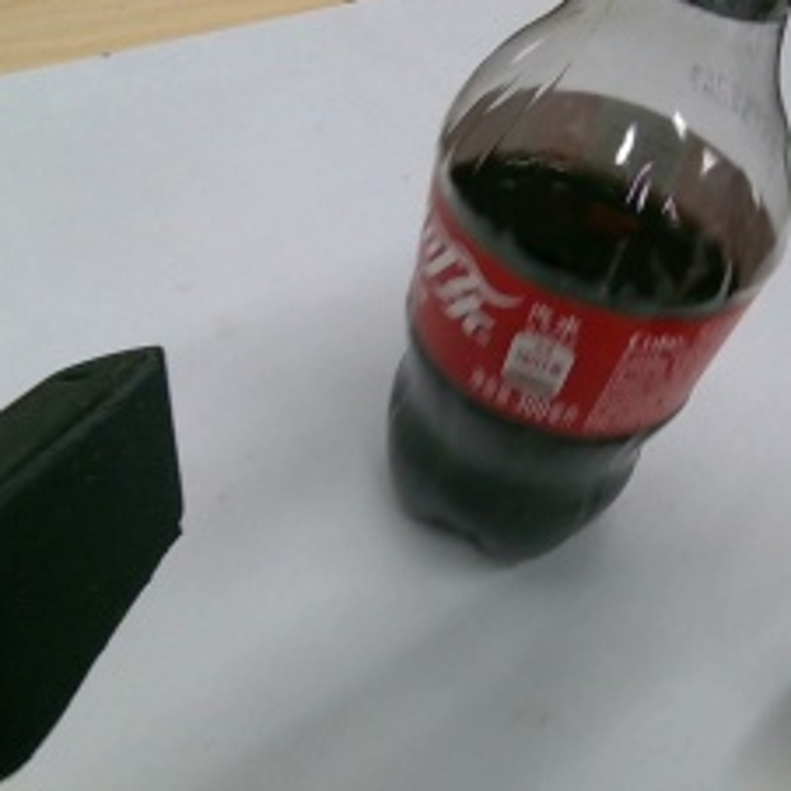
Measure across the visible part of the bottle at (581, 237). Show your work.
Physical span ≈ 6.0 cm
Edges: (428, 206), (768, 275)
Span in pixels = sqrt((768 - 428)^2 + (275 - 206)^2) = 347 px
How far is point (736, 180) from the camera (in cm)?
12.3
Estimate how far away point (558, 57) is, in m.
0.12
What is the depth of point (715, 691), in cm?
18.2
